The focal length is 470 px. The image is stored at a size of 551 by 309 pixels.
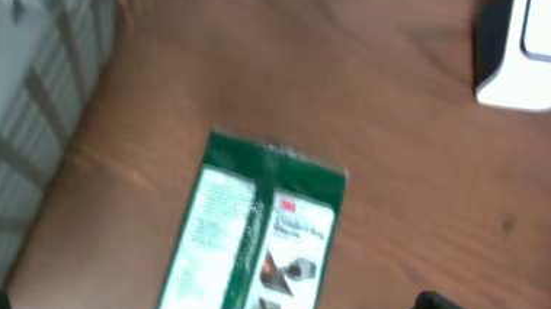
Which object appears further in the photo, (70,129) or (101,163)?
(101,163)

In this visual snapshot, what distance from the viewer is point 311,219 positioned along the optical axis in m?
0.45

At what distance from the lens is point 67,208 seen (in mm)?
404

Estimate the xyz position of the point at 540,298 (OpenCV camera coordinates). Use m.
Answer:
(0.252, 0.139, 0.494)

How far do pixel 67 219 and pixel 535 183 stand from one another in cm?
46.5

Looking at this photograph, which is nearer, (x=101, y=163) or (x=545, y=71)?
(x=101, y=163)

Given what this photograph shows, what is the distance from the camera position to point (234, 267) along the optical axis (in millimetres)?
419

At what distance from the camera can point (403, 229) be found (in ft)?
1.56

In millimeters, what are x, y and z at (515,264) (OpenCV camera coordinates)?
(230, 107, 496)

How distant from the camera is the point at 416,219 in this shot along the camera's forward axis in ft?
1.58

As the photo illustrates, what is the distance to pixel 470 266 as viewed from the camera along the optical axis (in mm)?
485

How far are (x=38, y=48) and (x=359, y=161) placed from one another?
0.36 meters

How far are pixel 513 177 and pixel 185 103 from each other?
0.34 meters

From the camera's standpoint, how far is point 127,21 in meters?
0.46

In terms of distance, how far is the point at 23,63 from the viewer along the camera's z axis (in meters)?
0.17

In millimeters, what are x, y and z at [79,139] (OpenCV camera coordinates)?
(-183, -14, 420)

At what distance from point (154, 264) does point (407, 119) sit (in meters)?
0.29

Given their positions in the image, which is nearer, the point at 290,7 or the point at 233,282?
the point at 233,282

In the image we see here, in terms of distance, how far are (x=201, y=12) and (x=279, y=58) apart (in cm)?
9.4

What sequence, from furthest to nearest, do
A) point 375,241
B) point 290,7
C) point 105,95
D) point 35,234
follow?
point 290,7 > point 375,241 > point 105,95 > point 35,234

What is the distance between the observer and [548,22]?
476 mm

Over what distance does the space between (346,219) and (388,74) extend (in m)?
0.16

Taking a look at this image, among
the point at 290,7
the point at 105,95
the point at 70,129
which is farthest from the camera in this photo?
the point at 290,7
